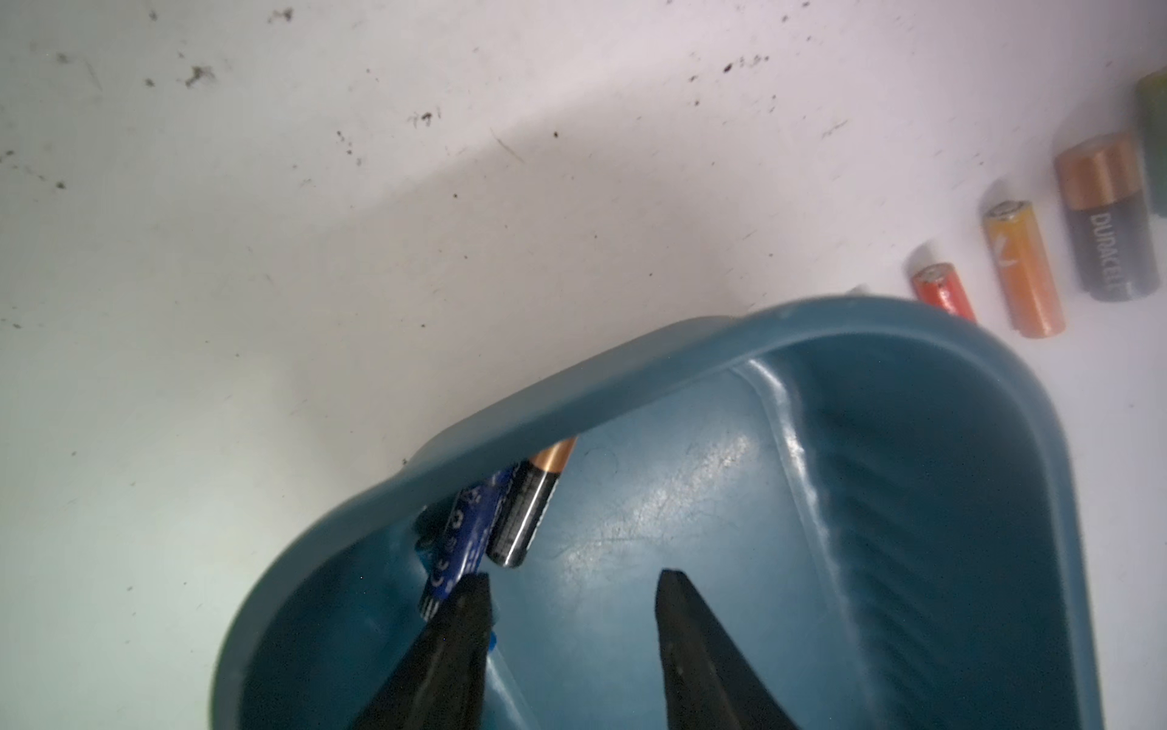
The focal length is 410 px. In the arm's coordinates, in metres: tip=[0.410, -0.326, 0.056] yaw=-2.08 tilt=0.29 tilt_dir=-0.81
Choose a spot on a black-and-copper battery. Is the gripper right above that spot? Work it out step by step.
Black-and-copper battery: at (532, 500)
Where the gripper would land: (568, 497)
Error right in the image ≈ -0.011 m
Error up in the image ≈ 0.006 m
Image right, in the arm's axes = (cos(yaw), sin(yaw)) = (cos(-2.08), sin(-2.08)) = (-0.487, -0.873)
Image up, in the arm's axes = (-sin(yaw), cos(yaw)) = (0.873, -0.487)
Move = error right × image right + error up × image up = -0.011 × (-0.487, -0.873) + 0.006 × (0.873, -0.487) = (0.011, 0.007) m
New position = tip + move = (0.410, -0.326) + (0.011, 0.007) = (0.421, -0.319) m
Length of the move = √(0.011² + 0.007²) = 0.013 m
Lined up (within 0.02 m)? 0.013 < 0.02, so yes
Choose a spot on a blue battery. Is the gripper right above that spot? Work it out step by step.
Blue battery: at (461, 538)
Where the gripper would land: (568, 497)
Error right in the image ≈ -0.033 m
Error up in the image ≈ -0.003 m
Image right, in the arm's axes = (cos(yaw), sin(yaw)) = (cos(-2.08), sin(-2.08)) = (-0.487, -0.873)
Image up, in the arm's axes = (-sin(yaw), cos(yaw)) = (0.873, -0.487)
Move = error right × image right + error up × image up = -0.033 × (-0.487, -0.873) + (-0.003) × (0.873, -0.487) = (0.013, 0.030) m
New position = tip + move = (0.410, -0.326) + (0.013, 0.030) = (0.423, -0.296) m
Length of the move = √(0.013² + 0.030²) = 0.033 m
Lined up (within 0.02 m)? 0.033 ≥ 0.02, so no
